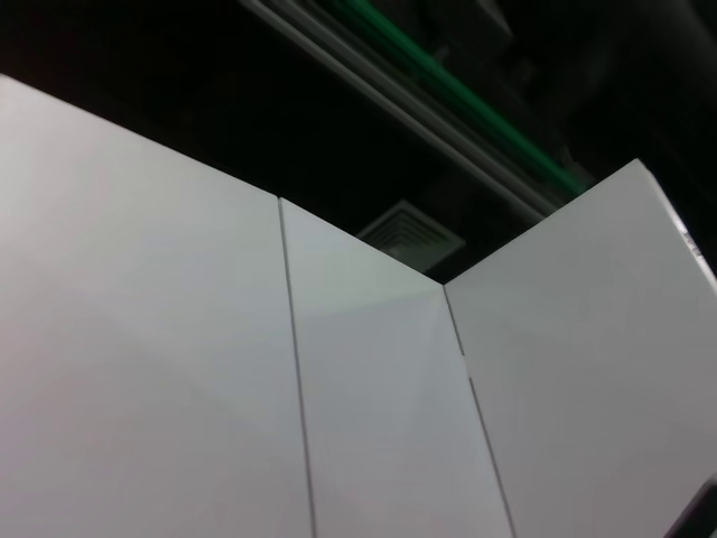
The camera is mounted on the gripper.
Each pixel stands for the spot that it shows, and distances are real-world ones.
If I drew a straight line from point (x=627, y=464) to point (x=264, y=251), how long would it be? A rough figure will do. Don't use digits. Answer: twenty-one inches
Check whether the distance from the camera to point (x=264, y=251) is below 47 inches. Yes or no? Answer: yes
Which of point (x=530, y=495) or point (x=120, y=19) is the shorter distance from the camera? Answer: point (x=530, y=495)
For point (x=195, y=492) and point (x=323, y=73), whose distance to the camera is larger? Answer: point (x=323, y=73)
